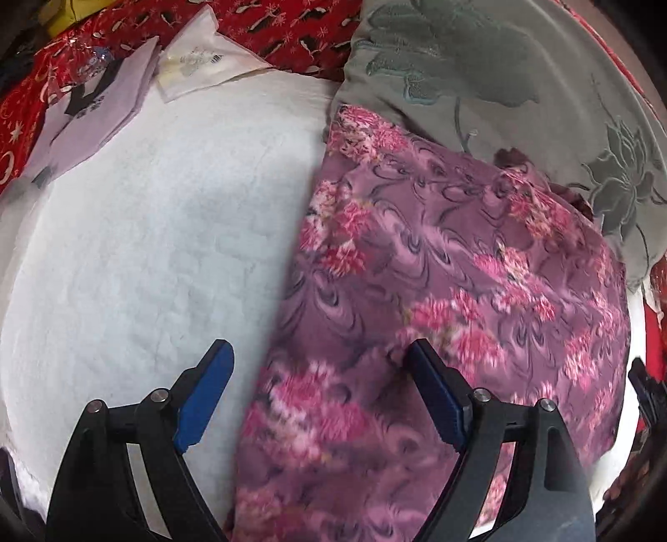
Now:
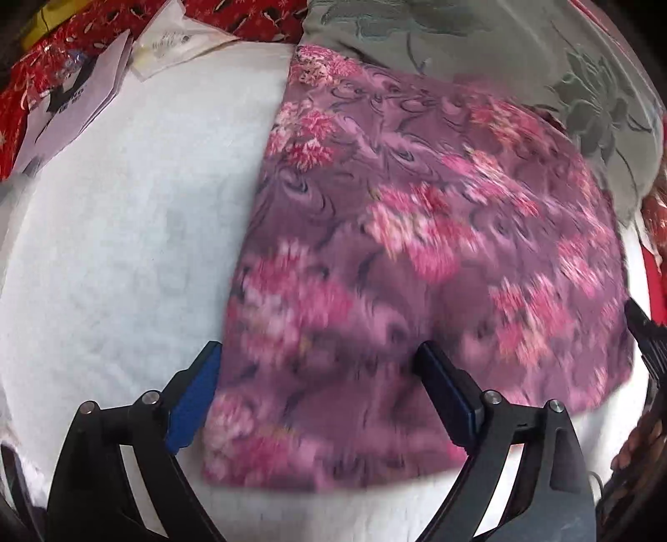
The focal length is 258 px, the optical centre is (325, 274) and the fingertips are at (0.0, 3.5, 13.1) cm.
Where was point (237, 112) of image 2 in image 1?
[268, 169]
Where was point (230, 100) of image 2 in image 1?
[260, 151]
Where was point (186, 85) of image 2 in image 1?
[214, 118]
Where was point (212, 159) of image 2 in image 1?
[239, 229]
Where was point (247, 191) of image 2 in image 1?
[276, 280]
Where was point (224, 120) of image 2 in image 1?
[253, 177]
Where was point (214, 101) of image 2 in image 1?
[243, 147]
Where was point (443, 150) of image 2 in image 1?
[477, 250]
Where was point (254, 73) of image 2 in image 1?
[287, 116]
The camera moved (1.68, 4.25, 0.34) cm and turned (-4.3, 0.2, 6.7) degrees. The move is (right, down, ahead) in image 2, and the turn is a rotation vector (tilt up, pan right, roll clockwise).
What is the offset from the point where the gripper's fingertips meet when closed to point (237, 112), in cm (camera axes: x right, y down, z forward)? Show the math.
In image 1: (268, 169)
Lens distortion: too large to triangulate
Estimated depth ≈ 16.1 cm
Right of the camera ≈ -6.7 cm
Down from the camera ≈ -12.4 cm
Offset = (right, down, depth) − fingertips = (-6.7, -12.4, 16.1) − (0.0, 3.5, 13.1) = (-6.7, -15.9, 3.0) cm
Between the fingers? no
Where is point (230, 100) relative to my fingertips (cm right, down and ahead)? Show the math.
In image 1: (260, 151)
Lens distortion: too large to triangulate
Estimated depth ≈ 16.7 cm
Right of the camera ≈ -7.8 cm
Down from the camera ≈ -14.4 cm
Offset = (right, down, depth) − fingertips = (-7.8, -14.4, 16.7) − (0.0, 3.5, 13.1) = (-7.8, -17.9, 3.6) cm
Between the fingers? no
